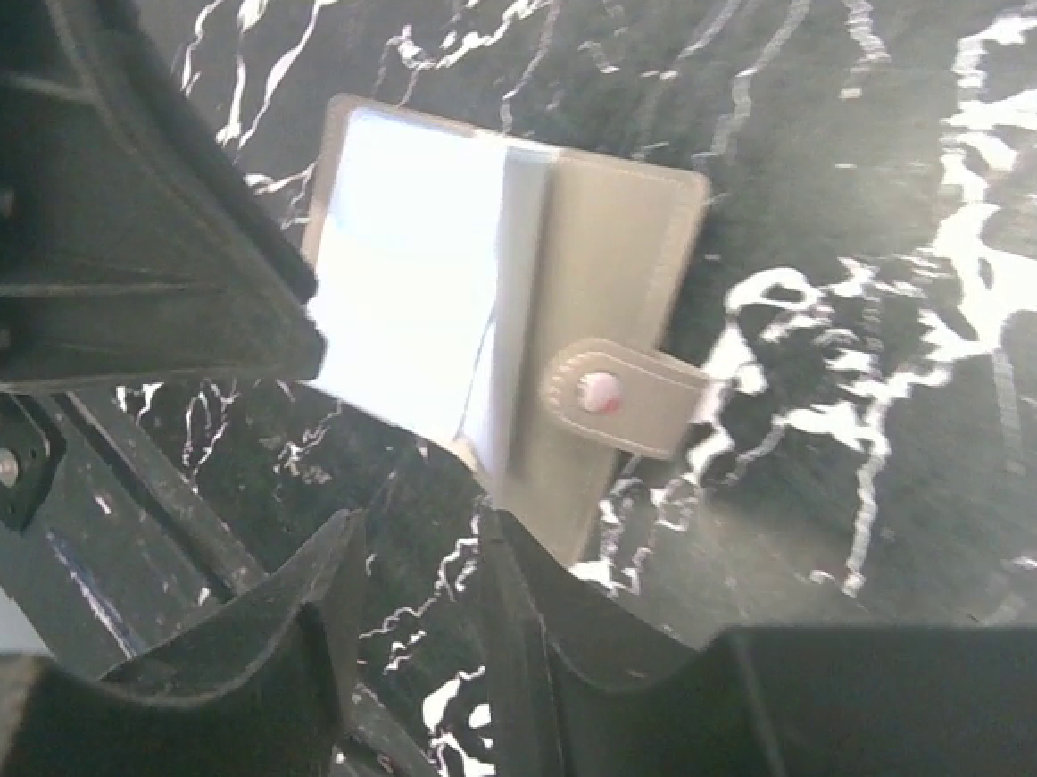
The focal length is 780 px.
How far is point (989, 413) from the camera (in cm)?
18.9
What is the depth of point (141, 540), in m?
0.38
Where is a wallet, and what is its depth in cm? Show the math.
Location: (498, 245)
Endpoints: (468, 466), (540, 146)
Apparent size = √((540 − 468)² + (466 − 146)²) = 328 px
Actual size ≈ 10.5 cm
Depth = focal length × actual size ÷ apparent size = 780 × 10.5 ÷ 328 = 25.0 cm
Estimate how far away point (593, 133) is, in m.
0.23
